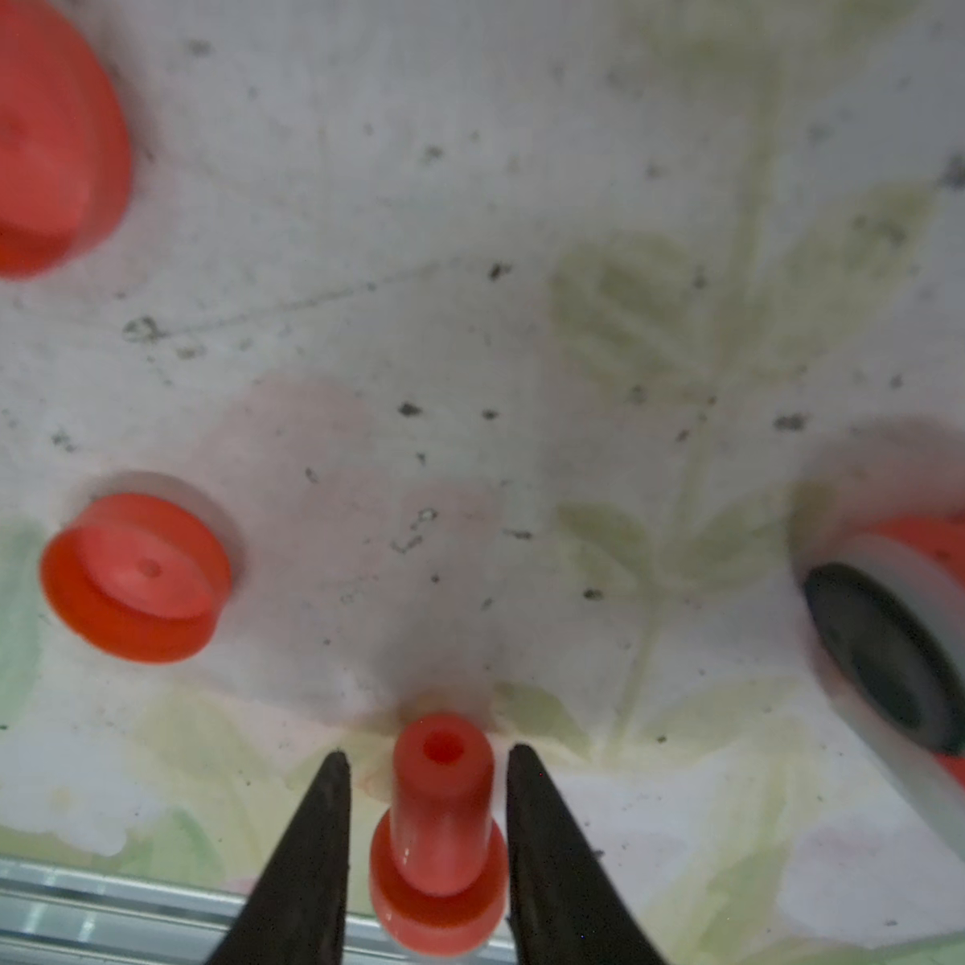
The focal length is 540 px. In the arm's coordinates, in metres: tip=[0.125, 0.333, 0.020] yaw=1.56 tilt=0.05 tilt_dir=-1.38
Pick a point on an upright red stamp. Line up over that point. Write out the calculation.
Upright red stamp: pixel (438, 844)
Going straight down, the gripper lands at: (426, 779)
Gap right in the image ~ 0.002 m
Gap up in the image ~ -0.002 m
Image right, in the arm's axes = (cos(yaw), sin(yaw)) = (cos(1.56), sin(1.56)) = (0.011, 1.000)
Image up, in the arm's axes = (-sin(yaw), cos(yaw)) = (-1.000, 0.011)
Move = gap right * image right + gap up * image up = 0.002 * (0.011, 1.000) + (-0.002) * (-1.000, 0.011) = (0.002, 0.002) m
New position = tip + move = (0.125, 0.333) + (0.002, 0.002) = (0.127, 0.335) m
Length of the move = sqrt(0.002**2 + 0.002**2) = 0.003 m
Lined up before moving (within 0.02 m)? 0.003 < 0.02, so yes
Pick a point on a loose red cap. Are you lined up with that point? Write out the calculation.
Loose red cap: pixel (138, 578)
Going straight down, the gripper lands at: (426, 779)
Gap right in the image ~ -0.047 m
Gap up in the image ~ 0.034 m
Image right, in the arm's axes = (cos(yaw), sin(yaw)) = (cos(1.56), sin(1.56)) = (0.011, 1.000)
Image up, in the arm's axes = (-sin(yaw), cos(yaw)) = (-1.000, 0.011)
Move = gap right * image right + gap up * image up = -0.047 * (0.011, 1.000) + 0.034 * (-1.000, 0.011) = (-0.035, -0.047) m
New position = tip + move = (0.125, 0.333) + (-0.035, -0.047) = (0.090, 0.286) m
Length of the move = sqrt((-0.035)**2 + (-0.047)**2) = 0.059 m
Lined up (within 0.02 m)? 0.059 >= 0.02, so no
